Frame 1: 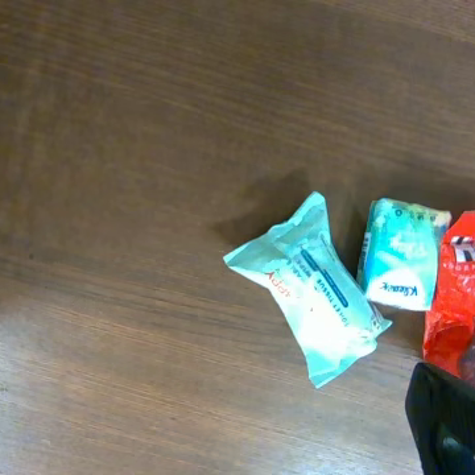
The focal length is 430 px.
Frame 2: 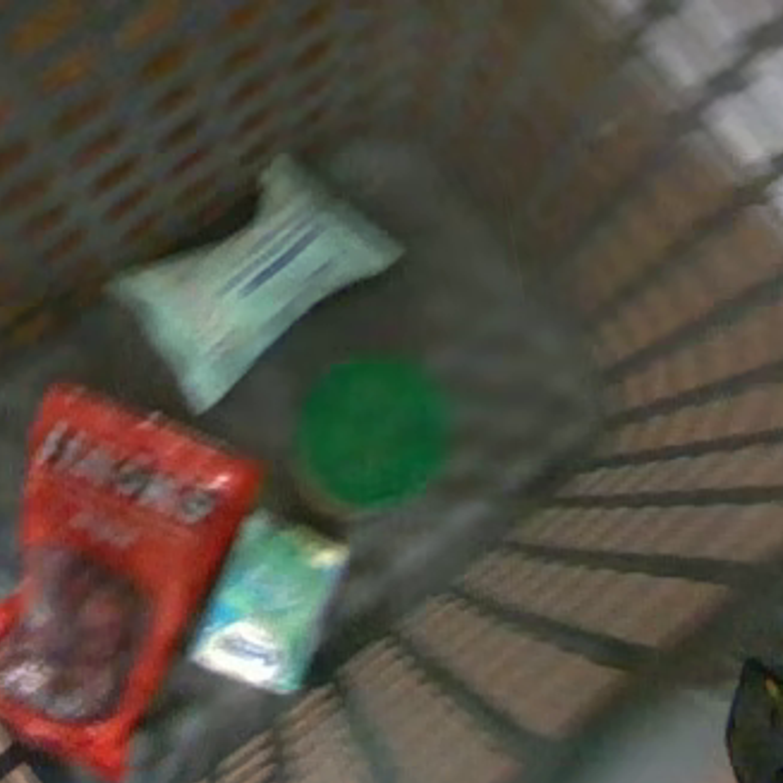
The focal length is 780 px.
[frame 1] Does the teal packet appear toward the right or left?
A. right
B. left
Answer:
A
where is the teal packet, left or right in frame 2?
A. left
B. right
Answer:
A
